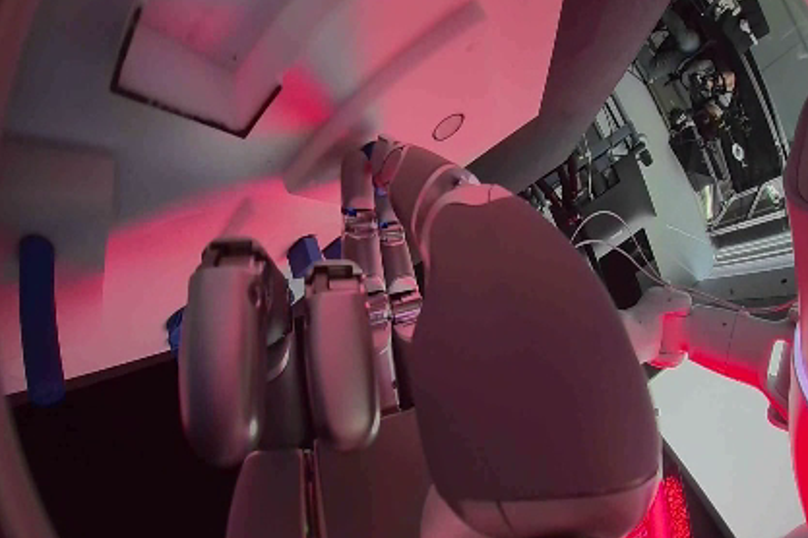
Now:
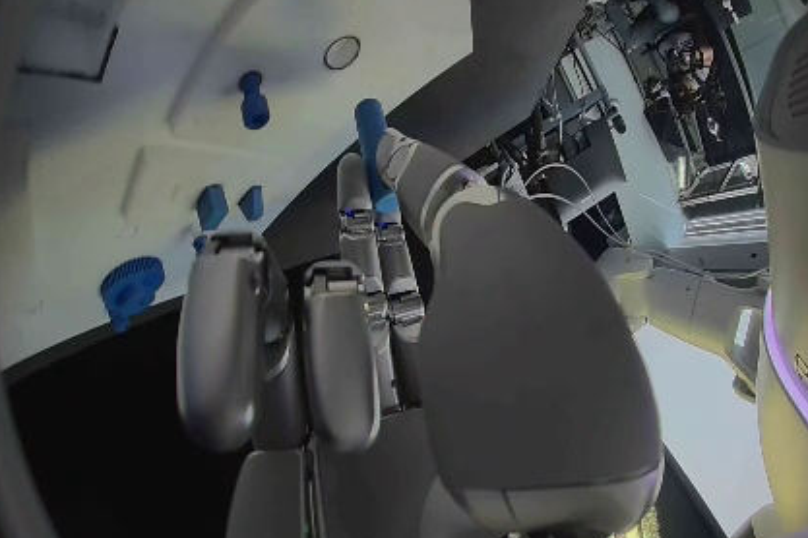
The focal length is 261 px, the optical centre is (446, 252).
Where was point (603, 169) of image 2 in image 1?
[633, 204]
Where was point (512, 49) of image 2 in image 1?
[566, 109]
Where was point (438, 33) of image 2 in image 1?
[516, 105]
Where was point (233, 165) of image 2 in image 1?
[329, 218]
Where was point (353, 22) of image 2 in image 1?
[463, 102]
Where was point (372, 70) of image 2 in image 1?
[464, 138]
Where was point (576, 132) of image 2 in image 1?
[605, 169]
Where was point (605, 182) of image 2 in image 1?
[635, 218]
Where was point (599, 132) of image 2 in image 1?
[628, 167]
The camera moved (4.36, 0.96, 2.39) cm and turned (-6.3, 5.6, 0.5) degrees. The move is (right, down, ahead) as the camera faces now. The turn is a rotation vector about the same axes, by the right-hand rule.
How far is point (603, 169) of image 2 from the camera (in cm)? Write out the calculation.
Same point in image 1: (633, 204)
Lens distortion: too large to triangulate
Estimated depth: about 130.0 cm
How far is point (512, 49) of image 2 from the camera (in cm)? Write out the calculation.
Same point in image 1: (566, 109)
Lens distortion: too large to triangulate
Estimated depth: about 25.3 cm
